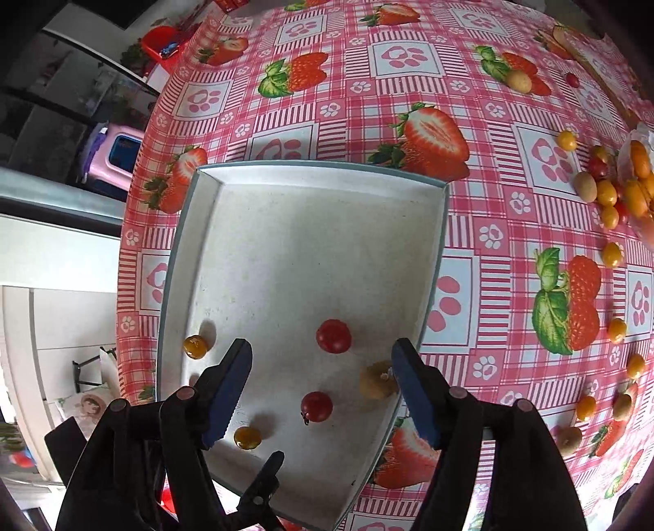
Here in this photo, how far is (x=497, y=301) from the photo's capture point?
0.146m

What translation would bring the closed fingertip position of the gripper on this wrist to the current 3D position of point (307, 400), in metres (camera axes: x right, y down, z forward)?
(-0.010, 0.049, 0.033)

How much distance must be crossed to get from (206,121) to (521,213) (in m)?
0.346

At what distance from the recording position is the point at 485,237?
151mm

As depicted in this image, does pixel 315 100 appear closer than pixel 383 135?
No

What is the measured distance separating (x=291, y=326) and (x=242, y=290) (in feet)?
0.178

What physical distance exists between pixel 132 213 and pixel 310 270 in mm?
208

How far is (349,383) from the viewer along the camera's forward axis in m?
0.171

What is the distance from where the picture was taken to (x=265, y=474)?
137 mm

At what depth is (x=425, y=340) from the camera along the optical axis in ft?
0.528

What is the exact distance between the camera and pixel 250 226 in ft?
0.686

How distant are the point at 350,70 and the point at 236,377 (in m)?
0.283

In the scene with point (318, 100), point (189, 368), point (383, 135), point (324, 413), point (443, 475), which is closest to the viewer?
point (443, 475)

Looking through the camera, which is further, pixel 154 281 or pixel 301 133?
pixel 154 281

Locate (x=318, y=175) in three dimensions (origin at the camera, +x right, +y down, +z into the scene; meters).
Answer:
(-0.002, -0.075, 0.172)

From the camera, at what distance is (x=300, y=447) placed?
0.179 m

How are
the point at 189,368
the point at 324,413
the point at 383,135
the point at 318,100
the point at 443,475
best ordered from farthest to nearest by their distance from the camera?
the point at 189,368 → the point at 318,100 → the point at 383,135 → the point at 324,413 → the point at 443,475

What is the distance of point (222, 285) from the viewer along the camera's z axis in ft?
0.701

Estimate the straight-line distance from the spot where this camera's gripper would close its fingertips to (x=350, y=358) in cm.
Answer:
5.2

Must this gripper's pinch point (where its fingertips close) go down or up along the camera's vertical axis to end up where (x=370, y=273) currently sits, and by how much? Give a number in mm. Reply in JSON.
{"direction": "up", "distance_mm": 40}

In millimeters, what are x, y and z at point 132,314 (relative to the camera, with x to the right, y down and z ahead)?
(-208, 39, 219)

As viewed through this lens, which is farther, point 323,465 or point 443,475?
point 323,465

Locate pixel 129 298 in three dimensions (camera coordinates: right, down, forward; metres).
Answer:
(-0.208, 0.021, 0.215)

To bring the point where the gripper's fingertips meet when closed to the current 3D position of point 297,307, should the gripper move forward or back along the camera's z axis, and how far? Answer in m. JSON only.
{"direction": "forward", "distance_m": 0.059}

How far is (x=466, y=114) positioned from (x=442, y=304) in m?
0.165

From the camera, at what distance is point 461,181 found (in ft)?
0.519

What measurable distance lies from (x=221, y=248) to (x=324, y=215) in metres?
0.101
